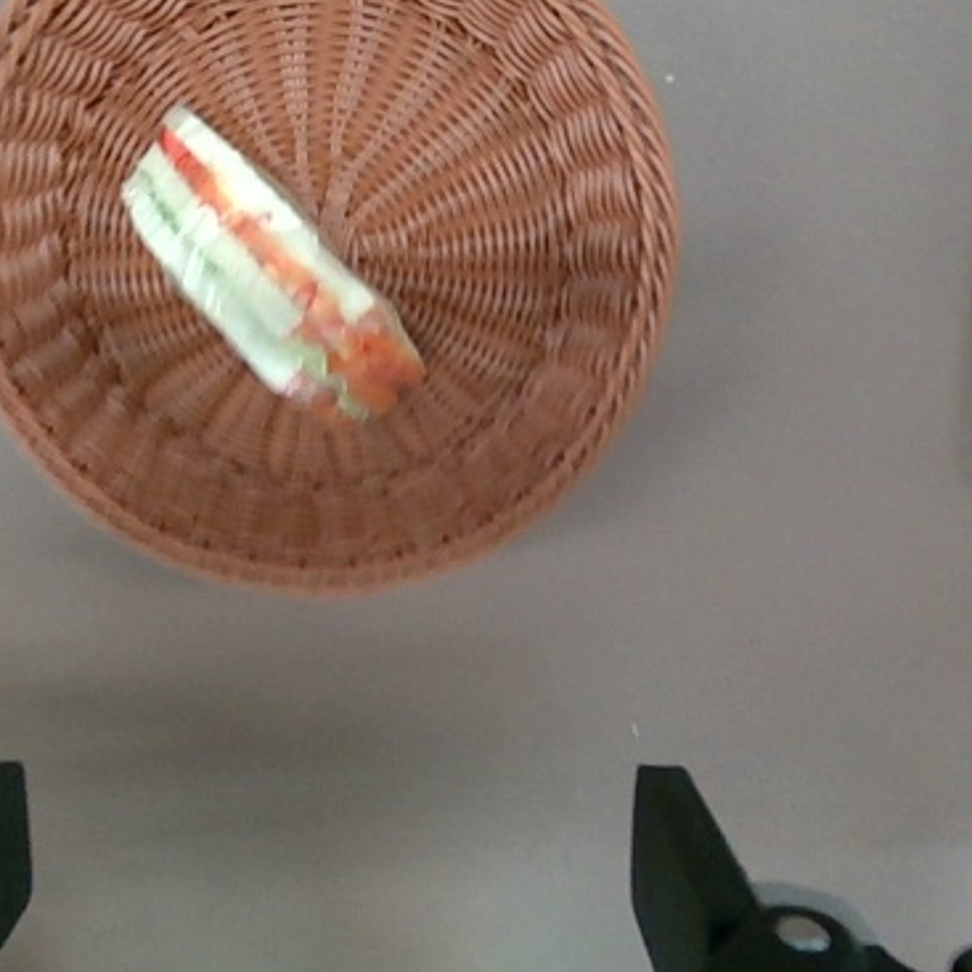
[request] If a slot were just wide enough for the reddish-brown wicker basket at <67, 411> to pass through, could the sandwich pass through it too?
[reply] Yes
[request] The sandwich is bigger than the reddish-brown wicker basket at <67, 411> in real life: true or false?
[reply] False
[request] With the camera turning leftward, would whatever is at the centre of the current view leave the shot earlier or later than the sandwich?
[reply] Earlier
